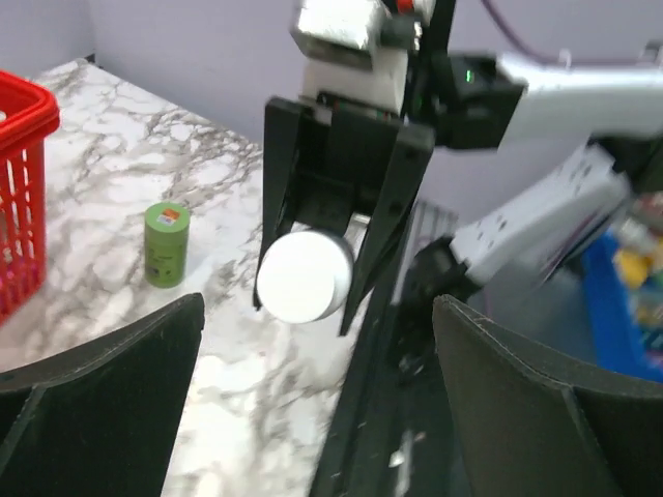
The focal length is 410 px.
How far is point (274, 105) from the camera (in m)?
0.225
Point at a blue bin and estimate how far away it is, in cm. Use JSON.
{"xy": [615, 330], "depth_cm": 68.1}
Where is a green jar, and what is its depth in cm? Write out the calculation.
Location: (167, 220)
Edge pixels: (144, 243), (186, 246)
Size in the image = sqrt((186 - 144)^2 + (246 - 243)^2) = 42 px
Real size: about 4.7 cm
Depth = focal length * real size / size in the image = 410 * 4.7 / 42 = 45.9 cm
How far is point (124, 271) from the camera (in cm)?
52.2
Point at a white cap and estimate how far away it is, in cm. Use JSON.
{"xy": [305, 274], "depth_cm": 19.8}
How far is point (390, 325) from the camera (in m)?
0.609
